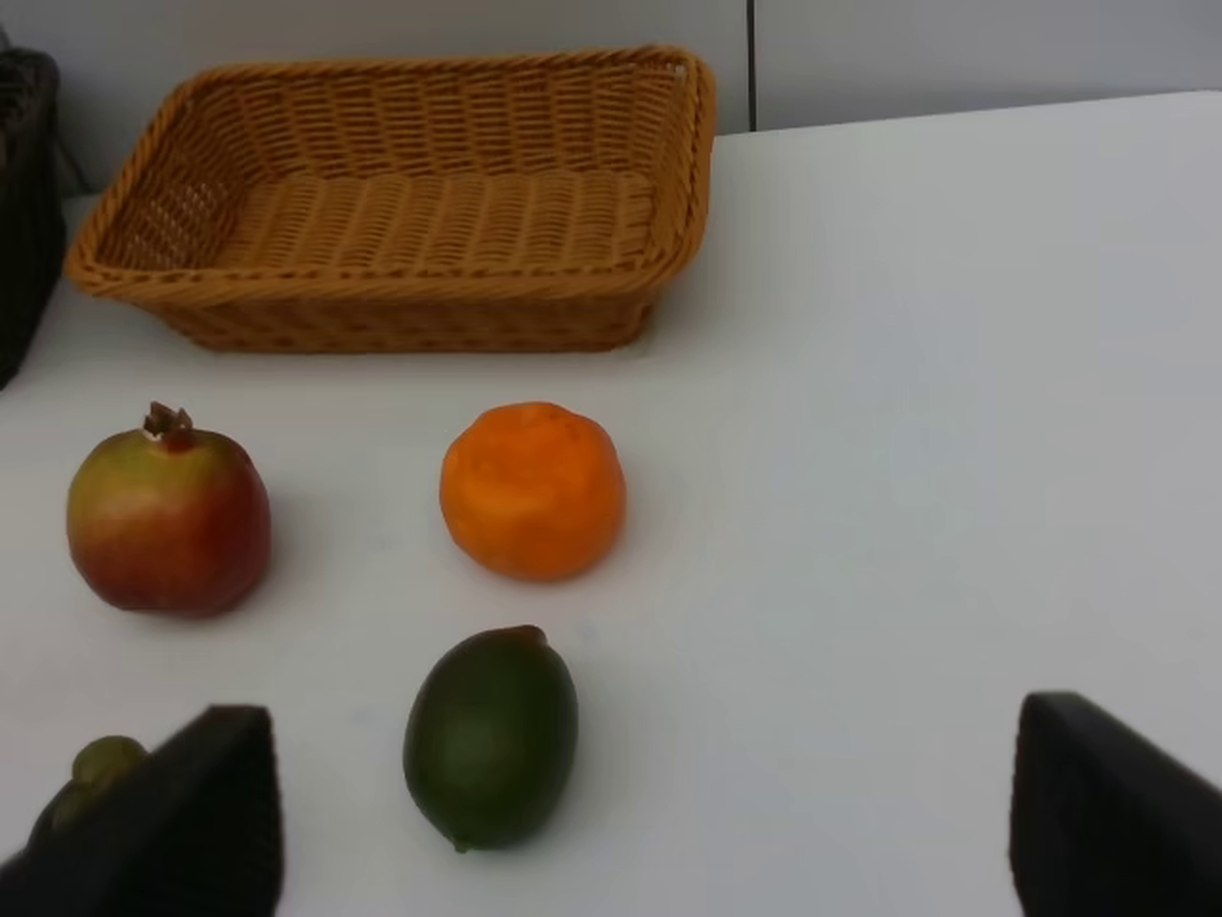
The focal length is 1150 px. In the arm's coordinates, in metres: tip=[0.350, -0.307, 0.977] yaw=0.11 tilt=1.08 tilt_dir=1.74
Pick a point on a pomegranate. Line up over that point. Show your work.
Pomegranate: pixel (168, 518)
Spot straight below the gripper: below the image
Gap right in the image: about -0.188 m
Gap up in the image: about 0.203 m
Image right, in the arm's axes = (cos(yaw), sin(yaw)) = (cos(0.11), sin(0.11)) = (0.994, 0.110)
Image up, in the arm's axes = (-sin(yaw), cos(yaw)) = (-0.110, 0.994)
Move = gap right * image right + gap up * image up = -0.188 * (0.994, 0.110) + 0.203 * (-0.110, 0.994) = (-0.209, 0.181) m
Target = tip + move = (0.350, -0.307) + (-0.209, 0.181) = (0.141, -0.126) m
Distance to move = sqrt((-0.209)^2 + 0.181^2) = 0.276 m
Lined up already (within 0.02 m)? 0.276 >= 0.02, so no
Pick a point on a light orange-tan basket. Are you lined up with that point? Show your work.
Light orange-tan basket: pixel (380, 316)
Spot straight below the gripper: below the image
Gap right in the image: about -0.134 m
Gap up in the image: about 0.340 m
Image right, in the arm's axes = (cos(yaw), sin(yaw)) = (cos(0.11), sin(0.11)) = (0.994, 0.110)
Image up, in the arm's axes = (-sin(yaw), cos(yaw)) = (-0.110, 0.994)
Move = gap right * image right + gap up * image up = -0.134 * (0.994, 0.110) + 0.340 * (-0.110, 0.994) = (-0.171, 0.323) m
Target = tip + move = (0.350, -0.307) + (-0.171, 0.323) = (0.179, 0.016) m
Distance to move = sqrt((-0.171)^2 + 0.323^2) = 0.365 m
Lined up (within 0.02 m)? 0.365 >= 0.02, so no
